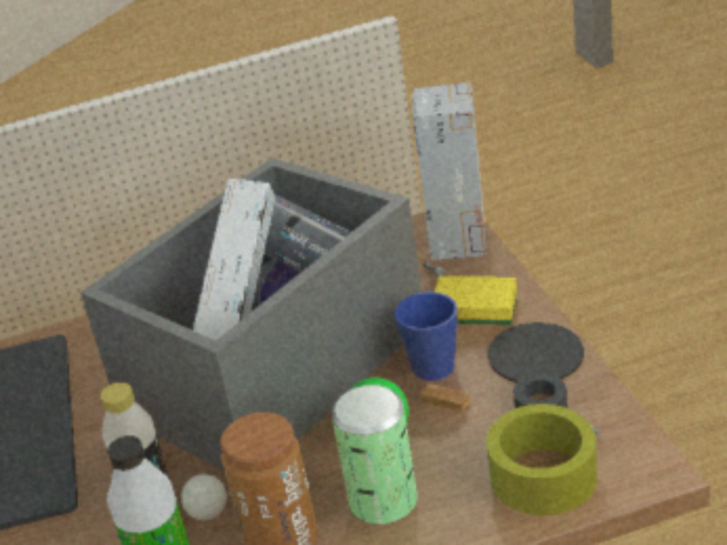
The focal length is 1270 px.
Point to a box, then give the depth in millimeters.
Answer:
(234, 257), 1312 millimeters

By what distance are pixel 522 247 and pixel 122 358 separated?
1657 mm

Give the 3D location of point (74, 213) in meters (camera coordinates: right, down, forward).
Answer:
(-0.403, -0.082, 1.748)

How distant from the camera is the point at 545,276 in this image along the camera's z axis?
2.75 m

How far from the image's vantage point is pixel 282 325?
4.090ft

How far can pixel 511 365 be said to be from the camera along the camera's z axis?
136.9 cm

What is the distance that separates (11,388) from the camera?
1437mm

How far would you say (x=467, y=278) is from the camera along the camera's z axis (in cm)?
147.1

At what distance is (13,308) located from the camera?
1.79 meters

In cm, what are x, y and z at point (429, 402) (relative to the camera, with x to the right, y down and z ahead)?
(6.9, 13.6, 133.9)

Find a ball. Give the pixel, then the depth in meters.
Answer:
(204, 497), 1.215 meters

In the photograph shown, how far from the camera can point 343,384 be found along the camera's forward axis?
1.36 m

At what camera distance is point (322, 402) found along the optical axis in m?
1.34
